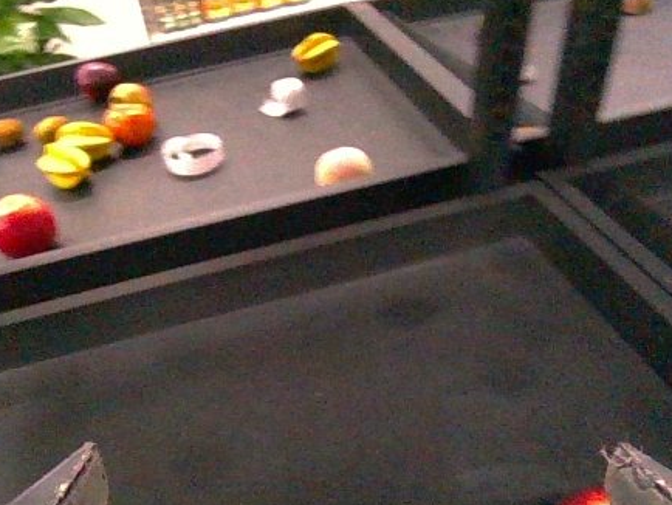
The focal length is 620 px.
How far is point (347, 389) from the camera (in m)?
0.662
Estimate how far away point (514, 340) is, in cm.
68.2
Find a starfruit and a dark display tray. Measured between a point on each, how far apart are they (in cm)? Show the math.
Starfruit: at (315, 53), depth: about 118.8 cm
Dark display tray: at (342, 420), depth: about 63.4 cm
Gap across the image: about 61.9 cm
Depth gap = 118.8 - 63.4 = 55.4 cm
Straight-line distance = sqrt(gap across the image^2 + depth gap^2) = sqrt(61.9^2 + 55.4^2) = 83.1 cm
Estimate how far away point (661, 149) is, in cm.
81.7
